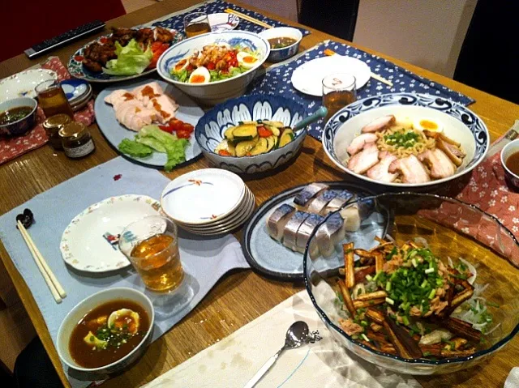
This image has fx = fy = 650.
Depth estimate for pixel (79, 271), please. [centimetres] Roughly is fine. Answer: 102 centimetres.
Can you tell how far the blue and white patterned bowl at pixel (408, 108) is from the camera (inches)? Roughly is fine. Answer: 45 inches.
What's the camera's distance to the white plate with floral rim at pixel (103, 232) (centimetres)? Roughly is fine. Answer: 107 centimetres.
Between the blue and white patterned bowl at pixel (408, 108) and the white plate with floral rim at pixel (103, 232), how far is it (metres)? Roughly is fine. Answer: 0.57 metres.
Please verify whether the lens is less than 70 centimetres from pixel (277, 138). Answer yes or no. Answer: No.
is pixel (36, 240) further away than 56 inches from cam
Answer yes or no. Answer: No.
